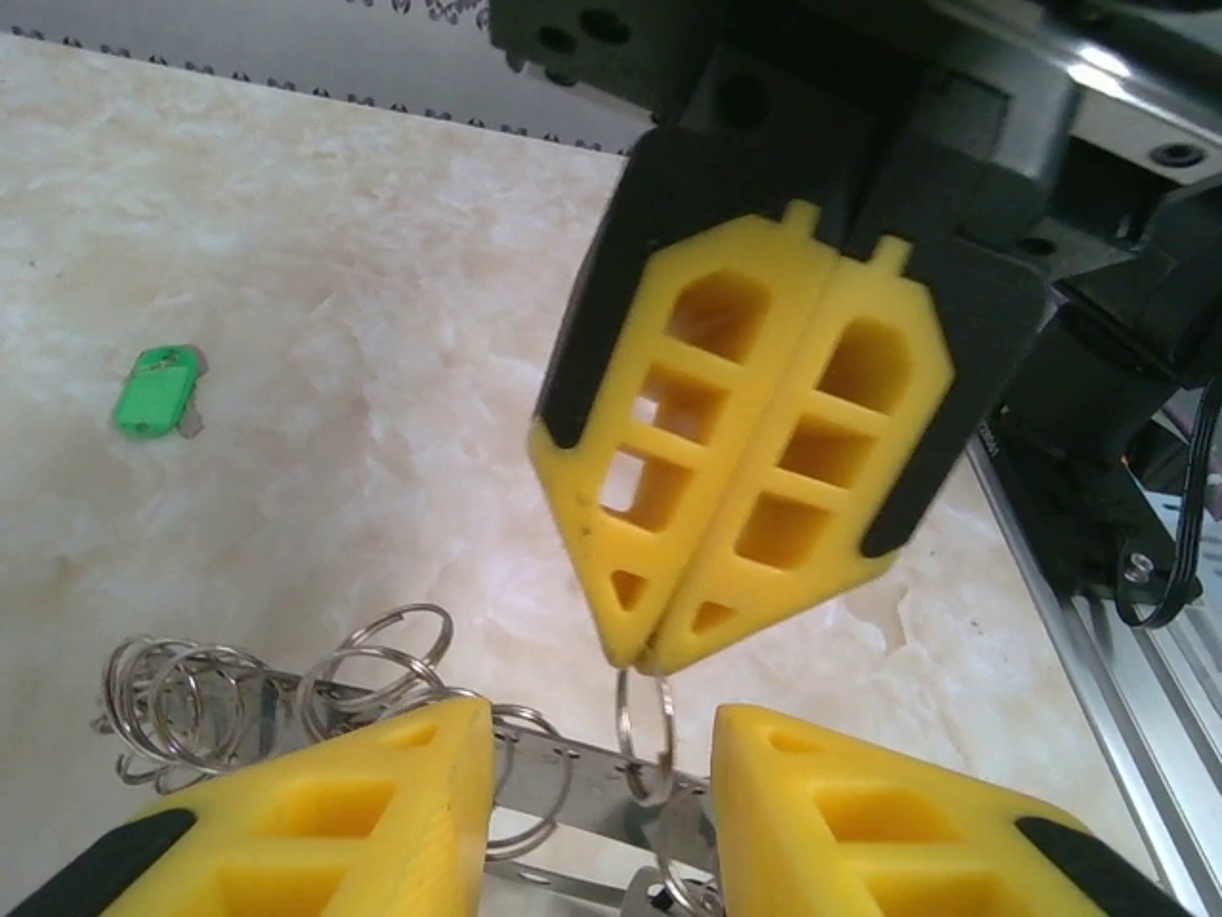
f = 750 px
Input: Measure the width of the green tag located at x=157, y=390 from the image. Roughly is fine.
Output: about 3 centimeters
